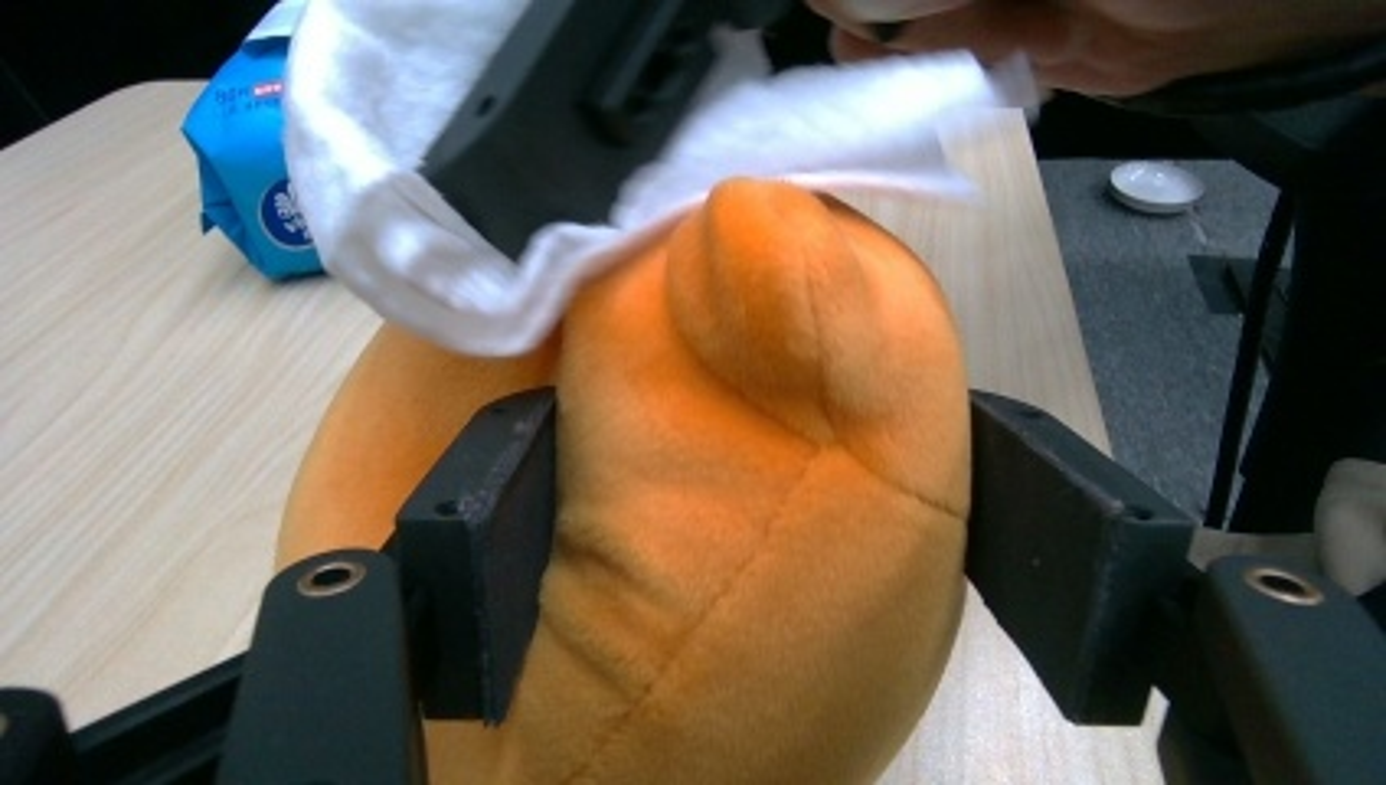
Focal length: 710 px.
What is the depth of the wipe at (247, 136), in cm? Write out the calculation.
Actual span ≈ 8.8 cm
Edges: (241, 47), (258, 269)
Span in the image = sqrt((258 - 241)^2 + (269 - 47)^2) = 223 px
Depth = focal length * actual span / span in the image = 710 * 8.8 / 223 = 28.0 cm
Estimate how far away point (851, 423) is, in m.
0.079
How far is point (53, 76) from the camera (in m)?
1.118
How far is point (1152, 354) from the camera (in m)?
1.107
